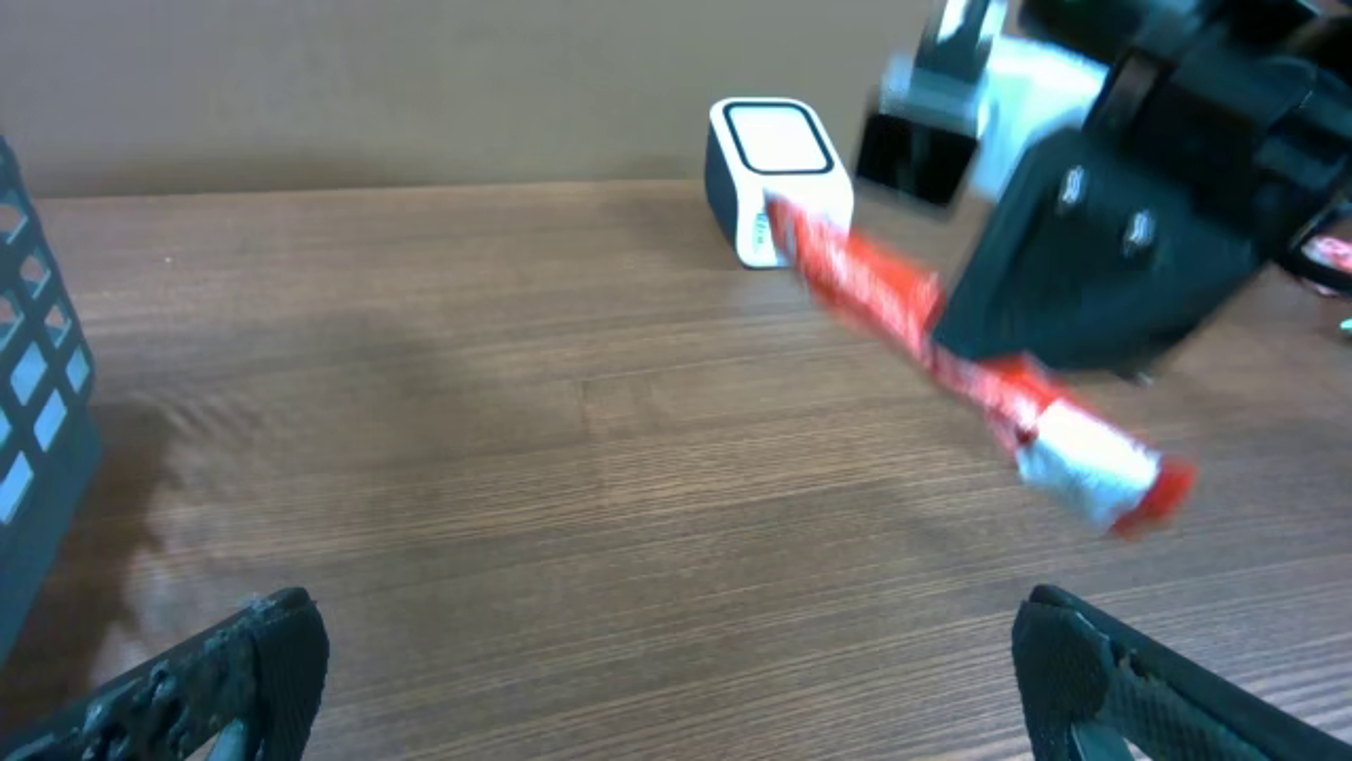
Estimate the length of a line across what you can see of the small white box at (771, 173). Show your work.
Physical span: about 9.8 cm
Endpoints: (710, 206), (828, 144)
Span in the image = sqrt((828 - 710)^2 + (206 - 144)^2) = 133 px
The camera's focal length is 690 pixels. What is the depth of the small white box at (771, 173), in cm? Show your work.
Depth = focal length * physical span / span in the image = 690 * 9.8 / 133 = 50.8 cm
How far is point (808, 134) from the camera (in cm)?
51.6
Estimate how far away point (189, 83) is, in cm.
50.1
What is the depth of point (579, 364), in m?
0.402
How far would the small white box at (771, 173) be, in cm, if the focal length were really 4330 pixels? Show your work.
Depth = focal length * physical span / span in the image = 4330 * 9.8 / 133 = 319.1 cm
